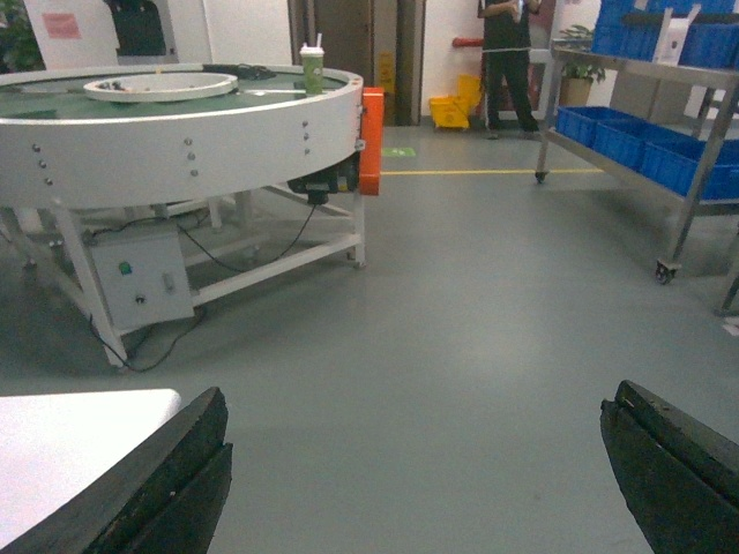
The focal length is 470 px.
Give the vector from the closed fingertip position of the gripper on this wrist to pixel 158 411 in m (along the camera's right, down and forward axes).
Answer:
(-0.217, 0.094, 0.341)

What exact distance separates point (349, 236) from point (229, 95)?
78.4 cm

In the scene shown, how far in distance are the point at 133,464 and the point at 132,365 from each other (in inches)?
72.09

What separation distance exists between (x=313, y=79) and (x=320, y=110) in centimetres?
28.5

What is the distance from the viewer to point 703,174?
193.5cm

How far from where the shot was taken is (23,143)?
1.22 metres

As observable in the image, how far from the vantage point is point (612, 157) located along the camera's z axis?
2.60m

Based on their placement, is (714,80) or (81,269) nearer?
(81,269)

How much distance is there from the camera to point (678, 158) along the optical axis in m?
2.10

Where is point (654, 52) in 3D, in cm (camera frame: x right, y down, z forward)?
(136.6, -118.1, 231.3)

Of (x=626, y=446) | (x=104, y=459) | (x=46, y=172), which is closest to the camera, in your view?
(x=626, y=446)

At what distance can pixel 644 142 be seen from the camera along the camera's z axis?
2325 mm

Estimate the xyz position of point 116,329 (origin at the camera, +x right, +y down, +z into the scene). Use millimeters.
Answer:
(-879, 136, 1556)

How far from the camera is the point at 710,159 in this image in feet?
6.24

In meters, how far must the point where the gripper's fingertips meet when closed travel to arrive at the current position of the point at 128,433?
0.41

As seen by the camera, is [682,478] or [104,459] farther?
[104,459]

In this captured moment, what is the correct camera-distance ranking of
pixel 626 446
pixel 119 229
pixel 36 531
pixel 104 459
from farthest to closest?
1. pixel 119 229
2. pixel 104 459
3. pixel 626 446
4. pixel 36 531

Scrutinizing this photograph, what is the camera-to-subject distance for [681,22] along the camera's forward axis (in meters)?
2.18

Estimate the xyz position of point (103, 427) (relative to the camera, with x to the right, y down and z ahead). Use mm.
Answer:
(-251, 127, 424)

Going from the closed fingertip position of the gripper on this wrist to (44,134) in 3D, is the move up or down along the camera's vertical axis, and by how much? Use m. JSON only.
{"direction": "up", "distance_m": 0.428}

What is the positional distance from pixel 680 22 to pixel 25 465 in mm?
2838

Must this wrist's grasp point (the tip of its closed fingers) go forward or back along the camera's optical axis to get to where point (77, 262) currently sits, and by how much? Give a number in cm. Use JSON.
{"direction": "forward", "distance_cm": 129.9}

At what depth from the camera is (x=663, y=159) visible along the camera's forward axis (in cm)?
220.8

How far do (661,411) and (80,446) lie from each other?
0.46 m

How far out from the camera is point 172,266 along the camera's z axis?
1533 millimetres

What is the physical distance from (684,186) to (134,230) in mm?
2246

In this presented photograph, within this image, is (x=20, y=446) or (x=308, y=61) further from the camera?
(x=308, y=61)
